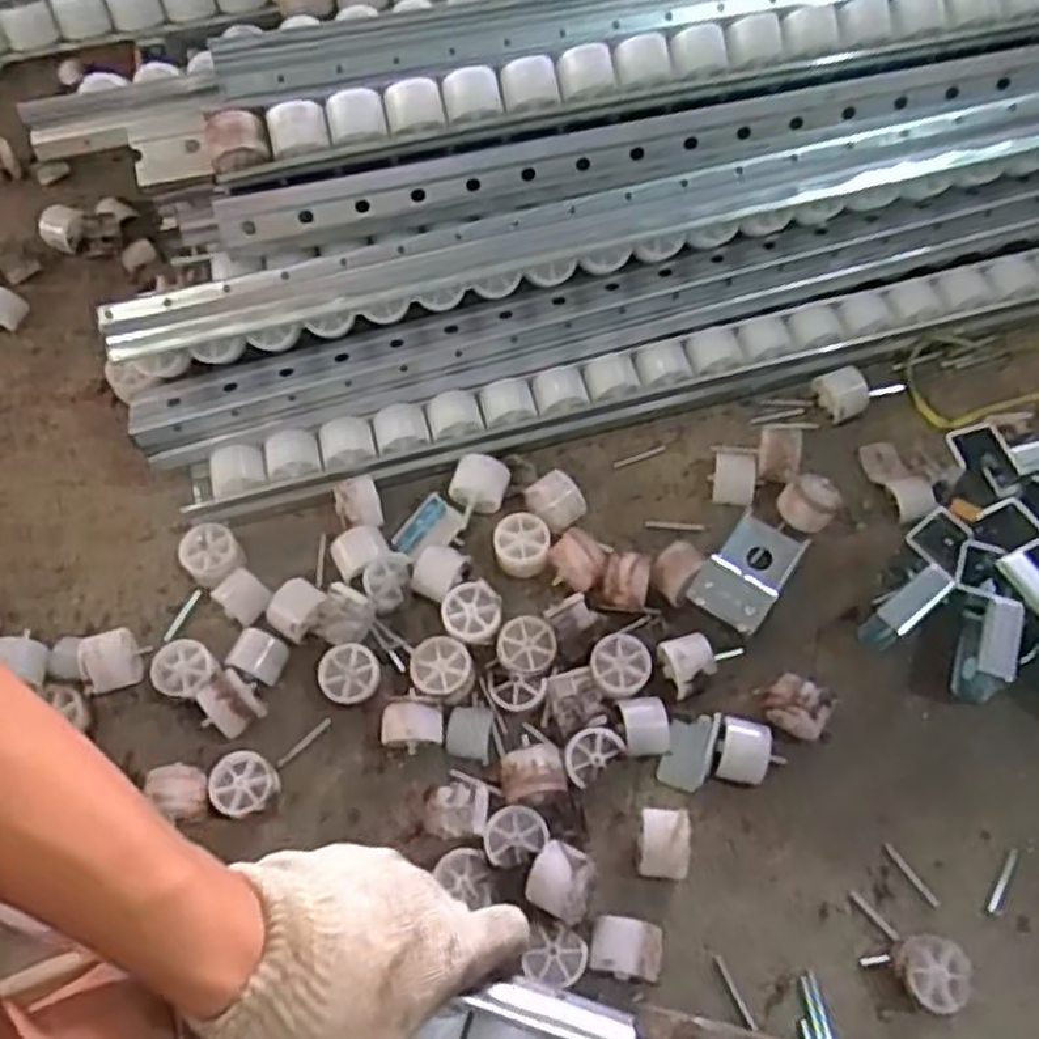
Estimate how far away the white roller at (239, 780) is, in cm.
52.6
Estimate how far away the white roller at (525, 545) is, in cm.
58.6
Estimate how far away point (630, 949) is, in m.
0.46
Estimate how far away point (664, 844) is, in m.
0.49
